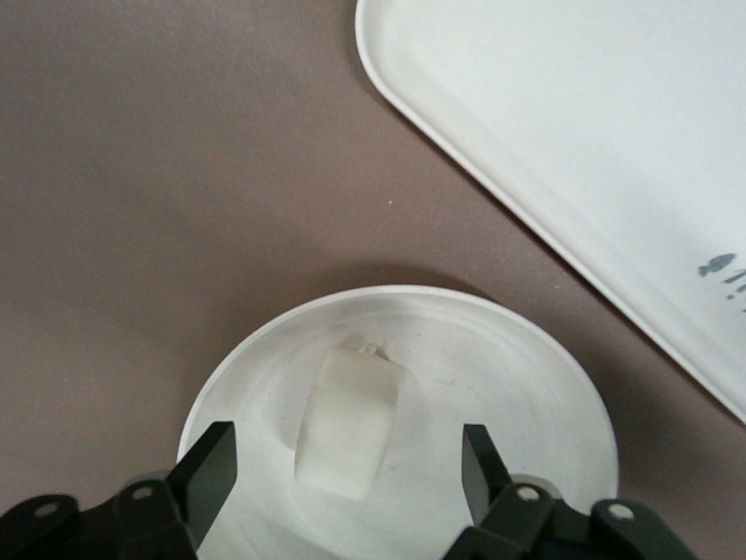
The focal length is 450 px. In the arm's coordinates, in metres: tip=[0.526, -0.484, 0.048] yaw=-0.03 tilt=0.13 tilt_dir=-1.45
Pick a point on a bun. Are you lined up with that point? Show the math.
Bun: at (350, 425)
Where the gripper would land: (348, 448)
Offset right in the image ≈ 0.001 m
Offset up in the image ≈ 0.008 m
Image right, in the arm's axes = (cos(yaw), sin(yaw)) = (cos(-0.03), sin(-0.03)) = (1.000, -0.030)
Image up, in the arm's axes = (-sin(yaw), cos(yaw)) = (0.030, 1.000)
Move = offset right × image right + offset up × image up = 0.001 × (1.000, -0.030) + 0.008 × (0.030, 1.000) = (0.001, 0.008) m
New position = tip + move = (0.526, -0.484) + (0.001, 0.008) = (0.527, -0.476) m
Length of the move = √(0.001² + 0.008²) = 0.008 m
Lined up (within 0.02 m)? 0.008 < 0.02, so yes
